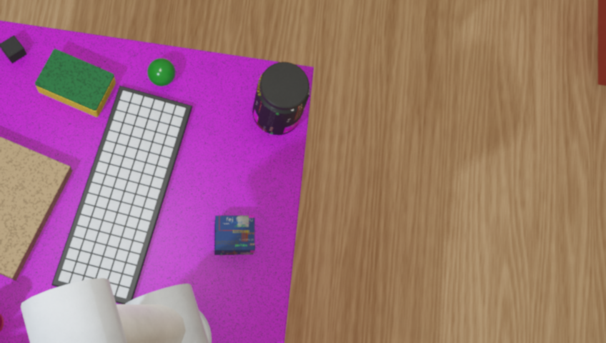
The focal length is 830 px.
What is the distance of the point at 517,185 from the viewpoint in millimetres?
2283

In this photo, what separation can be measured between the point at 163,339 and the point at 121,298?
12.15 inches

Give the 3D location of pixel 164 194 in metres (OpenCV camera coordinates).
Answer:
(-0.232, 0.039, 1.398)

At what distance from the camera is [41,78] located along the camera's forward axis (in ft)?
4.586

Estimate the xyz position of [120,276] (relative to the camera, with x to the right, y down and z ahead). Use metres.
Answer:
(-0.295, 0.169, 1.347)

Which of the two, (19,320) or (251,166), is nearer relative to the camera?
(19,320)

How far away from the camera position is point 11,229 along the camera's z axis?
1331 mm

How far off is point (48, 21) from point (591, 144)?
1.534m

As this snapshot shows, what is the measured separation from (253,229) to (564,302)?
116.9 cm

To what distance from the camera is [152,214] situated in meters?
1.384

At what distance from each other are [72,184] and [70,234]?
0.293 feet

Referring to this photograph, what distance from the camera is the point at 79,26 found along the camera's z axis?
2.245 m

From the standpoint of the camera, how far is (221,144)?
4.750 ft

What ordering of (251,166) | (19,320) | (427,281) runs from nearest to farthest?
1. (19,320)
2. (251,166)
3. (427,281)

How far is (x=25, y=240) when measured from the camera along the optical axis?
52.34 inches

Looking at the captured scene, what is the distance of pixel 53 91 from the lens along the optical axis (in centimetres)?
139.5

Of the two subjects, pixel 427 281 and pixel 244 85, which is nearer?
pixel 244 85

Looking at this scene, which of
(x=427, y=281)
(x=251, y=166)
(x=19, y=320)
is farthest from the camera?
(x=427, y=281)

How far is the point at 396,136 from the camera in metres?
2.277

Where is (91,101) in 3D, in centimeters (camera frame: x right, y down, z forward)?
(-35.6, -11.7, 139.8)

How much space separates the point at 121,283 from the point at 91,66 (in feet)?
1.222

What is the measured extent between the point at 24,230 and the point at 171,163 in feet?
0.853
